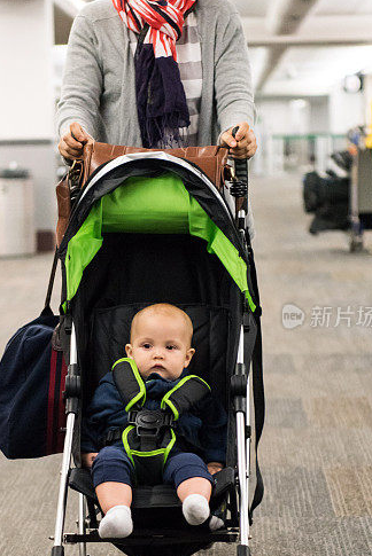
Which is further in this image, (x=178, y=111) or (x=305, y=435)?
(x=305, y=435)

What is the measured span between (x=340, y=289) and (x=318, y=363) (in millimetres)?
2336

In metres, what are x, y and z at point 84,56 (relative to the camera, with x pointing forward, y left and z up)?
(2.34, 0.22, 0.48)

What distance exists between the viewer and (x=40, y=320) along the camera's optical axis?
2295mm

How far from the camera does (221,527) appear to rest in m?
1.94

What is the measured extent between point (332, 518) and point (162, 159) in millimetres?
1284

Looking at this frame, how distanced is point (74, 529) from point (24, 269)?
20.9 feet

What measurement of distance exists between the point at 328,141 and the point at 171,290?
27.5 metres

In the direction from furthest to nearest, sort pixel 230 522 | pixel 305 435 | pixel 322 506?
1. pixel 305 435
2. pixel 322 506
3. pixel 230 522

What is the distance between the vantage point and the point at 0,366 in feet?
7.21

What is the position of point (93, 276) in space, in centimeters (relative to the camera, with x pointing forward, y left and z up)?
(233, 20, 0)

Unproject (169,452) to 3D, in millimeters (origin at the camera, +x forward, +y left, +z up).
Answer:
(2042, 32, -337)

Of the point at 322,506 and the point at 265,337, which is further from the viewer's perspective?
the point at 265,337

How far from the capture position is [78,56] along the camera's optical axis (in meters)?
2.33

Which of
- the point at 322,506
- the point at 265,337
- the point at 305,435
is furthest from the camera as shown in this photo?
the point at 265,337

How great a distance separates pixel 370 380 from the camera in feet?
15.4

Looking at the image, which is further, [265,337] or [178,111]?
[265,337]

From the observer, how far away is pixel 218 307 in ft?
7.54

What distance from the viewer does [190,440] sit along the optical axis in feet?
6.84

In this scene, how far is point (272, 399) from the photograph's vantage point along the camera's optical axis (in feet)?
14.3

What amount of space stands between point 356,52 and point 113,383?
73.4 feet

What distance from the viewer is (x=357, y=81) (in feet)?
54.0

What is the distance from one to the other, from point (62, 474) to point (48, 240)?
8.94m
